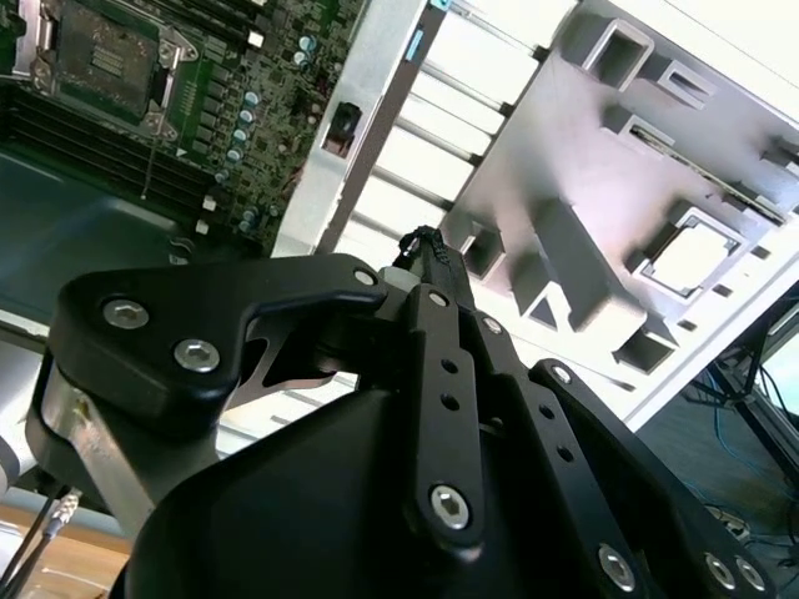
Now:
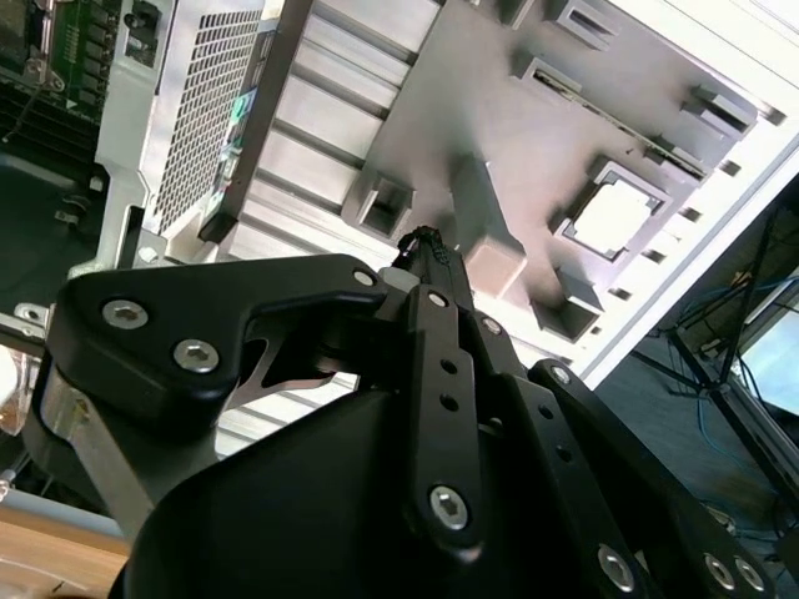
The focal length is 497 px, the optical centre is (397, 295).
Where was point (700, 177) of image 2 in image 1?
[780, 223]
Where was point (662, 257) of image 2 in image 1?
[729, 292]
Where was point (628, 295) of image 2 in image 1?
[694, 326]
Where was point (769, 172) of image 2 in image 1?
out of view
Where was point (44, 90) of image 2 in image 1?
[158, 140]
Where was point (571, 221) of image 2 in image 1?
[650, 261]
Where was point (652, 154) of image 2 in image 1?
[731, 199]
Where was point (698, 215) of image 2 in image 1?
[767, 253]
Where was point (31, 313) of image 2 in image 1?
hidden
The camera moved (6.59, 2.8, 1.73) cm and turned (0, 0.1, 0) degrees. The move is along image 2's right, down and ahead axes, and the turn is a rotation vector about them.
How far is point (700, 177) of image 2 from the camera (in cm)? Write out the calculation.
In image 1: (780, 223)
Lens distortion: small
With the camera's turn undone = (780, 223) rotated by (0, -0.1, 0) degrees = (779, 223)
Shift in x = 779 - 700 = 79 px
Pixels from centre = 779 - 397 = 382 px
Depth = (focal length * move right - pixels from centre * move ahead) / shift = (497 * 6.59 - 382 * 1.73) / 79 = (3275.23 - 660.86) / 79 = 2614.37 / 79 = 33.1 cm
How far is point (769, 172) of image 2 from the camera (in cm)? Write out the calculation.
In image 1: out of view, so can't triangulate
Estimated depth ≈ 35.3 cm
